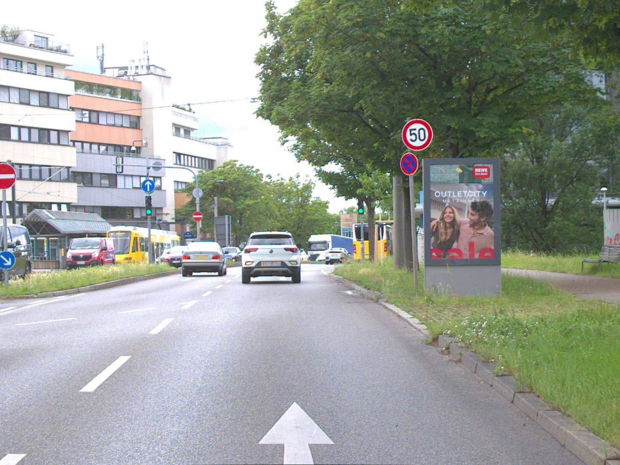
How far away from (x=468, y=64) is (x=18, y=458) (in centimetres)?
1973

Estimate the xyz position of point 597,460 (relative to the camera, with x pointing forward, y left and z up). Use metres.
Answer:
(7.80, -1.68, -1.32)

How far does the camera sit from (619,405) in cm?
906

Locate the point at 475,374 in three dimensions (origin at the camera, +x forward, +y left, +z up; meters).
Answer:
(12.59, -1.57, -1.34)

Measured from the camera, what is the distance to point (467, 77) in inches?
1038

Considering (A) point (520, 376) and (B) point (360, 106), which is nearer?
(A) point (520, 376)

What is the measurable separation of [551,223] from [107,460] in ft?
218

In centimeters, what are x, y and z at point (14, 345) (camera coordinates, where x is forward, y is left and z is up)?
(1599, 357, -136)

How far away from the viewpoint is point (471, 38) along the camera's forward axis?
26940mm

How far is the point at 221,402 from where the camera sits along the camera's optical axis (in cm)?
1077

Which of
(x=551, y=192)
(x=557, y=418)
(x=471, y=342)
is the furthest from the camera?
(x=551, y=192)

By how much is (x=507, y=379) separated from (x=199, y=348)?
4826mm

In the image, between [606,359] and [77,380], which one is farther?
[77,380]

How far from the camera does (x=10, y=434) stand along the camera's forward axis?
9.14 meters

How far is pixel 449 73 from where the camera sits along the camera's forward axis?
26730 mm

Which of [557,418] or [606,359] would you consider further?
[606,359]

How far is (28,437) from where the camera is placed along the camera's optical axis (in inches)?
358

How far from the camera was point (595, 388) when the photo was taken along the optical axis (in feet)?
32.0

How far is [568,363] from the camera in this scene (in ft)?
36.3

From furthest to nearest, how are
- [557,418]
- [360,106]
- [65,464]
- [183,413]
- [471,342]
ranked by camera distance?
[360,106]
[471,342]
[183,413]
[557,418]
[65,464]

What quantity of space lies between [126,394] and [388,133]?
2510 centimetres

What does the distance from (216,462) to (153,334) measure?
9208 mm

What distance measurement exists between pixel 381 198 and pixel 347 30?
2553cm
